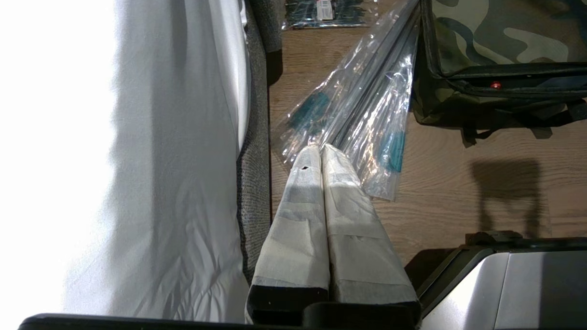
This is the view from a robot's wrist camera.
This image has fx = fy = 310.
Of the spot at pixel (203,105) and the spot at pixel (299,39), the one in front from the camera's view is the spot at pixel (203,105).
Ranking the spot at pixel (28,255) and the spot at pixel (236,126) by depth, the farther comes out as the spot at pixel (236,126).
The depth of the spot at pixel (127,98) is 155 millimeters.
Straight-line distance, the spot at pixel (236,126) to the spot at pixel (485,47): 474 millimeters.
Comparing the spot at pixel (485,47) with the spot at pixel (393,59), the object at greater depth is the spot at pixel (393,59).
The spot at pixel (203,105) and the spot at pixel (393,59) are 512 millimeters apart.
